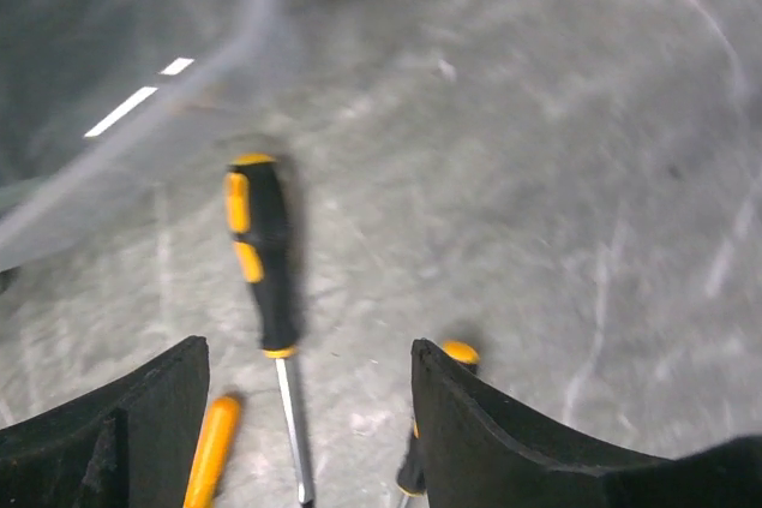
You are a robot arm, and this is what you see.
I need to move sideways to line up with the stubby screwdriver near <223, 411>, and the move is 2 inches left.
The axial distance from the jaws to the stubby screwdriver near <223, 411> is 2 inches.
